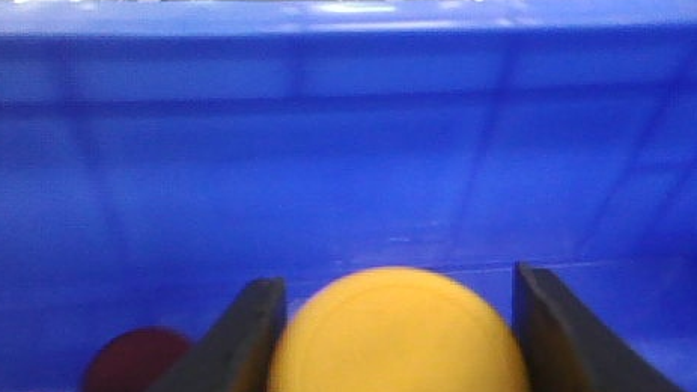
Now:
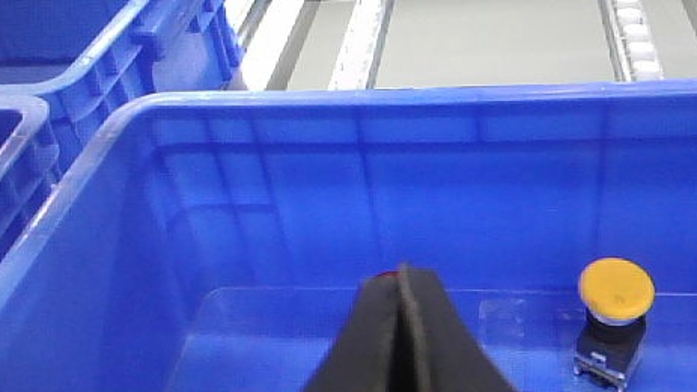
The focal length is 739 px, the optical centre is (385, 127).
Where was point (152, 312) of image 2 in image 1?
out of view
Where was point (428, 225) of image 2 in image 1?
[208, 213]
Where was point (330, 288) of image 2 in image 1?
[47, 301]
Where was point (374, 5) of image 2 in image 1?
out of view
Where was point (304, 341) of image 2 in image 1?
out of view
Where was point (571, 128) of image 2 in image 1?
[454, 75]
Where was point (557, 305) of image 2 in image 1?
hidden
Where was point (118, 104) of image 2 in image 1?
out of view
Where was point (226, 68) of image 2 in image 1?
out of view
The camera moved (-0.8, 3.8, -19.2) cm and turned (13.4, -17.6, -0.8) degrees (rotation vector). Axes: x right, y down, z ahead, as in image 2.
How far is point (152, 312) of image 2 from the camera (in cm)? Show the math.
In image 1: out of view, so can't triangulate
Depth by eye ≈ 45.6 cm
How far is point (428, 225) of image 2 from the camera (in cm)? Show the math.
In image 1: (208, 213)
Lens distortion: small
Without the rotation = (208, 213) rotated by (-13.4, 17.6, 0.8) degrees = (434, 392)
Shift in y = 392 − 225 = 167 px
Pixels from centre = 392 − 127 = 265 px
Depth = (focal length × move down − pixels from centre × move ahead) / shift = (739 × 3.8 − 265 × (-19.2)) / 167 = (2808.2 − (-5088)) / 167 = 7896.2 / 167 = 47.3 cm
